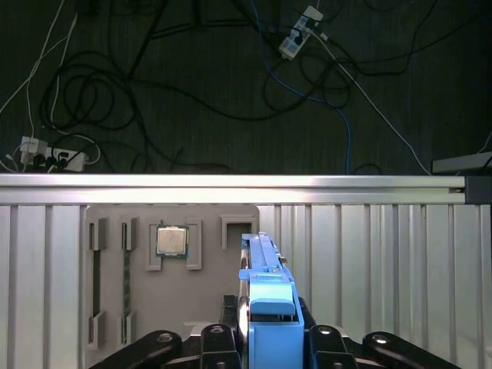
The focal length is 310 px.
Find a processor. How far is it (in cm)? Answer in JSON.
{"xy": [171, 240], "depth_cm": 35.5}
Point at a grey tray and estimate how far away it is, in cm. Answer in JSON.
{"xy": [207, 292], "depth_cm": 36.6}
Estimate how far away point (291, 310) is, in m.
0.118
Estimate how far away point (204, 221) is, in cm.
36.9
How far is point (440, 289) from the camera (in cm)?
40.4
